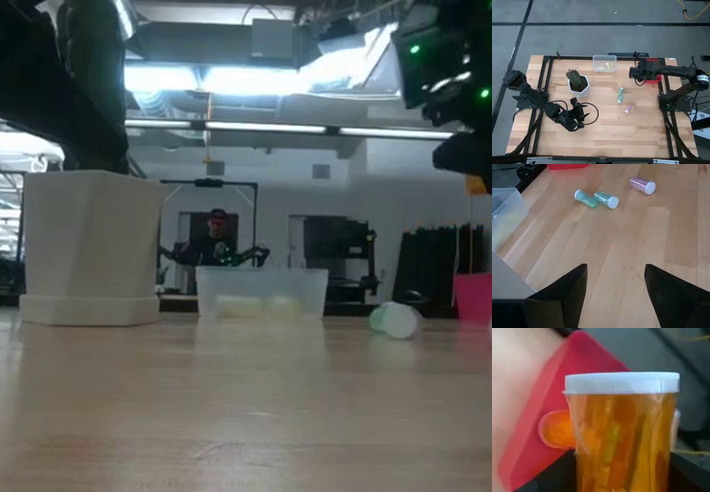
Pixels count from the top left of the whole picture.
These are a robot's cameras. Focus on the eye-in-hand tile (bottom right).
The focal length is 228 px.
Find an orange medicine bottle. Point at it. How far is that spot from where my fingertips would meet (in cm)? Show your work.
Where the fingertips would meet: at (619, 459), depth ≈ 10.9 cm
Orange medicine bottle: at (621, 460), depth ≈ 8.0 cm
Ahead = object depth - fingertip depth = 8.0 - 10.9 = -2.9 cm
Right of the fingertips ≈ -0.2 cm
Down from the fingertips ≈ -0.5 cm
Straight-line distance = √(ahead² + right² + down²) = √((-2.9)² + (-0.2)² + (-0.5)²) = 2.9 cm
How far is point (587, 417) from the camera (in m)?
0.083
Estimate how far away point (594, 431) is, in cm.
8.2
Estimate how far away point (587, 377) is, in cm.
7.9
